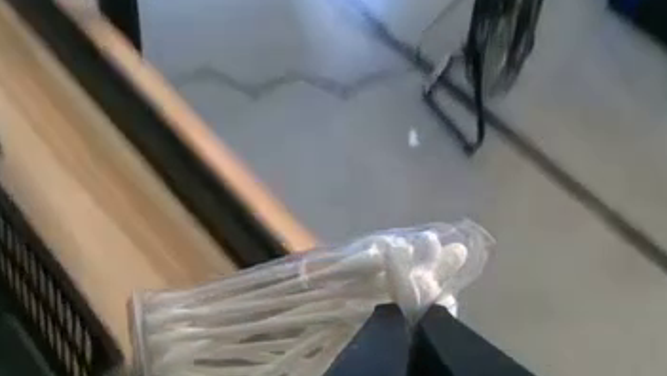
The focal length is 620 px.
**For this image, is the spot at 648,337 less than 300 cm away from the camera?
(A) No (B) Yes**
B

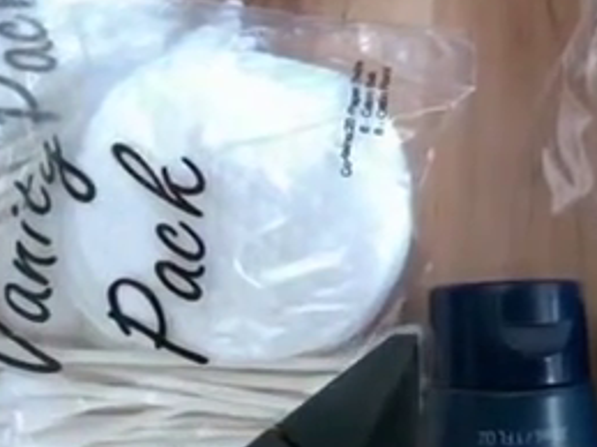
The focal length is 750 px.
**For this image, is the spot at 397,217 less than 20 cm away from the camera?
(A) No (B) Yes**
B

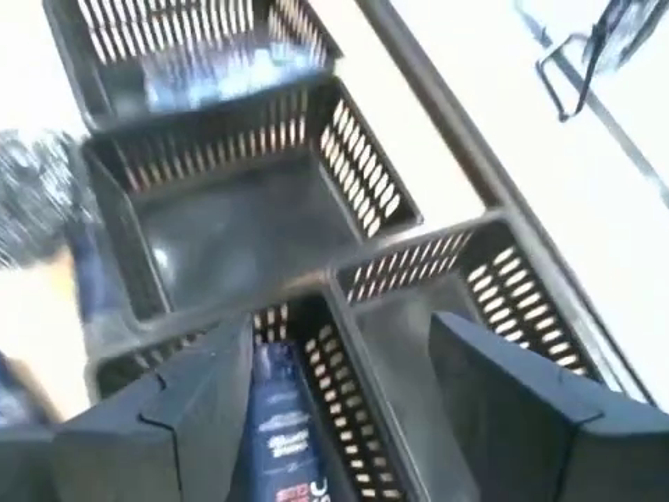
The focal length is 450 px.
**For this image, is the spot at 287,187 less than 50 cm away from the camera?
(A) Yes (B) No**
A

